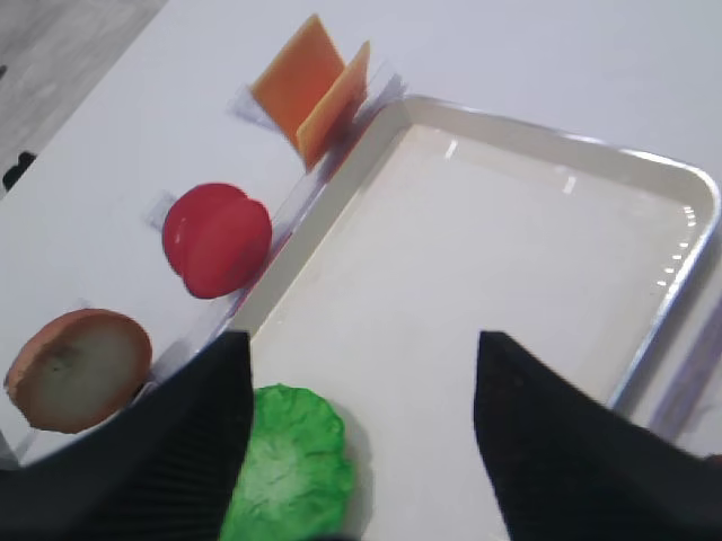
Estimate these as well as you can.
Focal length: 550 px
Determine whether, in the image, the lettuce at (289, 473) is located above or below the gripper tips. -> Below.
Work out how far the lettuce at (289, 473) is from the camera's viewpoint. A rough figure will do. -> 14 in.
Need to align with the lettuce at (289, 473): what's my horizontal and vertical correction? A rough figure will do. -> Left: 2 in and down: 7 in.
